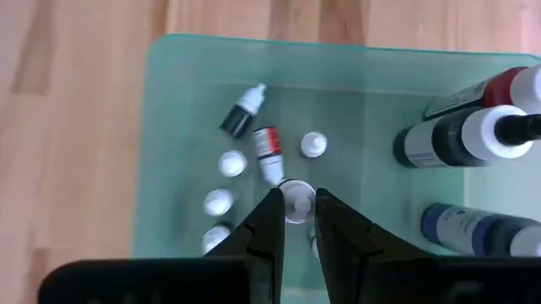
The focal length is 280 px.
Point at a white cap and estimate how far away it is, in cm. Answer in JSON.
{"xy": [232, 164], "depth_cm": 18.8}
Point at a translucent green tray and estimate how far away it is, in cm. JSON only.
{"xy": [352, 92], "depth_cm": 23.3}
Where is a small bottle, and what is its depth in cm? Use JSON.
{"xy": [511, 89], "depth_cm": 14.7}
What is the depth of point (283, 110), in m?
0.232
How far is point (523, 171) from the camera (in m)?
0.229
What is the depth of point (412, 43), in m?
0.237
